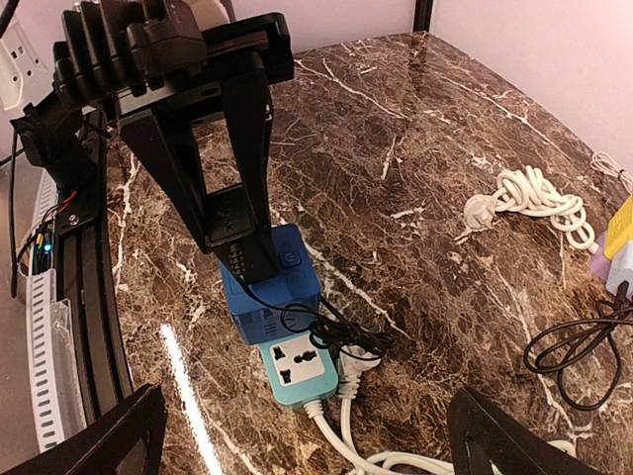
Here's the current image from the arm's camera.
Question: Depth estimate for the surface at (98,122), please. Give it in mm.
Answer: 495 millimetres

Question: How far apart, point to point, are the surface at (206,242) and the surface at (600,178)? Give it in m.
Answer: 0.543 metres

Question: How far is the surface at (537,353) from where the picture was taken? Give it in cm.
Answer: 25.1 centimetres

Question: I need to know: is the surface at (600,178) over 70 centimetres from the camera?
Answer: no

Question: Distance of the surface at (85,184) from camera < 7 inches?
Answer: no

